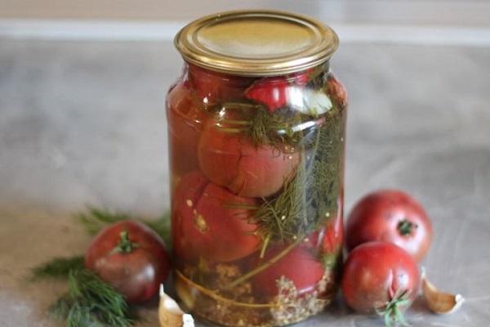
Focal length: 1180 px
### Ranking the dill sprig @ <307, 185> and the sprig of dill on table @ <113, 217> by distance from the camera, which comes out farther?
The sprig of dill on table.

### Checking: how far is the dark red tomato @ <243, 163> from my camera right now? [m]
Somewhere near 0.614 m.

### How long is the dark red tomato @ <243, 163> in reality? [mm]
Approximately 49 mm.

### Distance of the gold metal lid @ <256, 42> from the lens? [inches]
24.6 in.

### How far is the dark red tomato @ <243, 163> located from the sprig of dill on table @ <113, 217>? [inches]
Straight line: 6.7 in.

